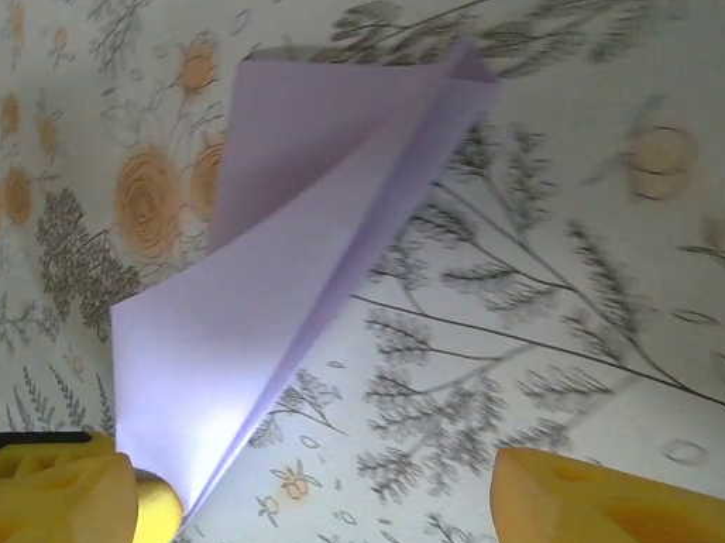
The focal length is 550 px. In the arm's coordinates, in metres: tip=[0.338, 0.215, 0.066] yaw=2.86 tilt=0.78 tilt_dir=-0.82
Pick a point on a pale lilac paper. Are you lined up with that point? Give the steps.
Pale lilac paper: at (336, 148)
Spot straight below the gripper: (452, 400)
Offset right in the picture ≈ -0.032 m
Offset up in the picture ≈ 0.064 m
Picture right, in the arm's axes = (cos(yaw), sin(yaw)) = (cos(2.86), sin(2.86)) = (-0.961, 0.278)
Picture up, in the arm's axes = (-sin(yaw), cos(yaw)) = (-0.278, -0.961)
Move = offset right × picture right + offset up × picture up = -0.032 × (-0.961, 0.278) + 0.064 × (-0.278, -0.961) = (0.013, -0.070) m
New position = tip + move = (0.338, 0.215) + (0.013, -0.070) = (0.351, 0.145) m
Distance to move = √(0.013² + (-0.070)²) = 0.071 m
Lined up (within 0.02 m)? 0.071 ≥ 0.02, so no
